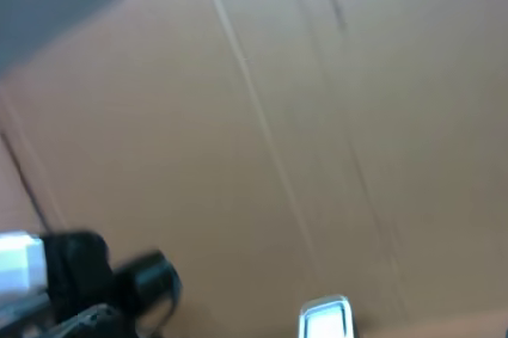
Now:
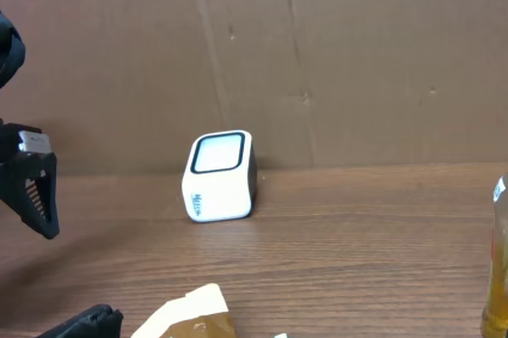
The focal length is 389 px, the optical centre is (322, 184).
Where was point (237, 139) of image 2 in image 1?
[338, 310]
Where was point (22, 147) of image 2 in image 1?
out of view
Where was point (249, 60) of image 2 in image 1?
[337, 236]
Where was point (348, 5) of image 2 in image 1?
[413, 182]
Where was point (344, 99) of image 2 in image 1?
[426, 257]
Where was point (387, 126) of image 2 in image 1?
[472, 275]
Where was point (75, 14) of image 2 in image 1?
[197, 221]
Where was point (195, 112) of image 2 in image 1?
[296, 285]
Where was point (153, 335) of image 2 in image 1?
out of view
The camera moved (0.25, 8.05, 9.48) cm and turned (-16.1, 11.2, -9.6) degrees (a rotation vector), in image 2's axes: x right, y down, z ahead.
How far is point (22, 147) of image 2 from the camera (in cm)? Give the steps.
In image 1: out of view, so can't triangulate
Estimated depth: about 35.3 cm
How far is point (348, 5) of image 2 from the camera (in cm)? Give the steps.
In image 1: (413, 182)
Lens distortion: small
Without the rotation = (413, 182) rotated by (16.1, -11.2, 9.6) degrees = (345, 81)
Shift in y = 81 - 5 = 76 px
Pixels from centre = 81 - 184 = -103 px
Depth = (focal length * move down - pixels from centre * move ahead) / shift = (389 * 8.05 - (-103) * 9.48) / 76 = (3131.45 - (-976.44)) / 76 = 4107.89 / 76 = 54.1 cm
